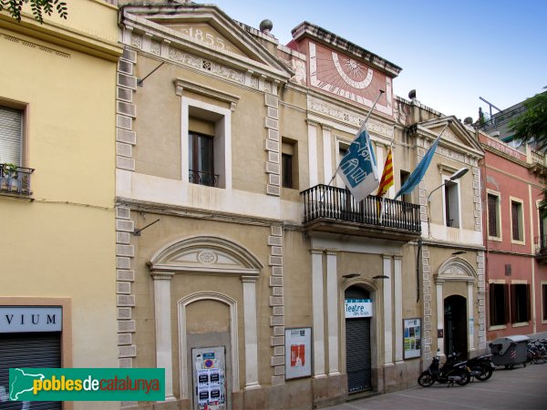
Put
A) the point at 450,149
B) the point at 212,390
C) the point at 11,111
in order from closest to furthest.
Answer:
the point at 11,111
the point at 212,390
the point at 450,149

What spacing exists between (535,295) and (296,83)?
16013 mm

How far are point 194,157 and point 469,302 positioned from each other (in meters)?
12.3

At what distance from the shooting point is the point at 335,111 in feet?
53.4

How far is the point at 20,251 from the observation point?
9.80 meters

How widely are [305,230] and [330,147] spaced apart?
2.67 meters

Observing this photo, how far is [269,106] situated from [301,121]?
131 centimetres

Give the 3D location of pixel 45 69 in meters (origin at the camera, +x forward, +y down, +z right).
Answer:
(10.57, -2.48, -4.19)

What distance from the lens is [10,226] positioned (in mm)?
9719

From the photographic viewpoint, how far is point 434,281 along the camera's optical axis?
748 inches

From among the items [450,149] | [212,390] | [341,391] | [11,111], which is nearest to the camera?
[11,111]

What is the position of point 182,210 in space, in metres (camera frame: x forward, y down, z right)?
(12.22, 0.13, -1.92)

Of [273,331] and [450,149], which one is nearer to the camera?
[273,331]

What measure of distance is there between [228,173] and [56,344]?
205 inches

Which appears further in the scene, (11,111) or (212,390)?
(212,390)

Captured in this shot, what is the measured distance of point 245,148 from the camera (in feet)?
45.0

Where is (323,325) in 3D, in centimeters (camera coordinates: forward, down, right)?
(1489, 312, 128)

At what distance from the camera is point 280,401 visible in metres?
13.5

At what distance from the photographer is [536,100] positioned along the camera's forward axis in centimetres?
1294

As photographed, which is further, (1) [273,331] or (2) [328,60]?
(2) [328,60]

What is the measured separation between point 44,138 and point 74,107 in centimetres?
87

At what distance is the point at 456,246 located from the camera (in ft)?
65.8

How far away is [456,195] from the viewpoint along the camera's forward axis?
20.8 metres
